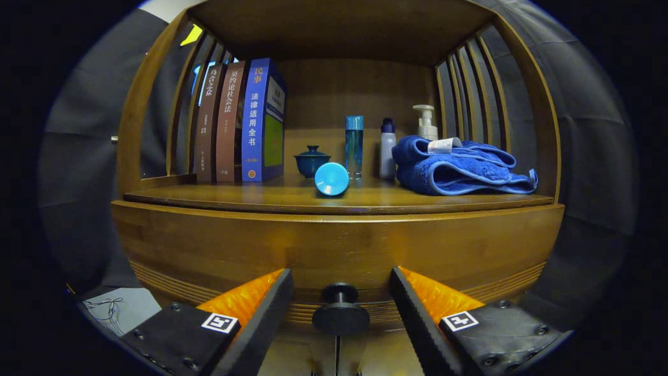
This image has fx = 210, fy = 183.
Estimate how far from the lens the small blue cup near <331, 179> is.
19.2 cm.
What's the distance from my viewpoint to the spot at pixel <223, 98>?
31.0 cm.
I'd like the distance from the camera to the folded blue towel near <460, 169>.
19.0 cm.
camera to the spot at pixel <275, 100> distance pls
38.5 cm.
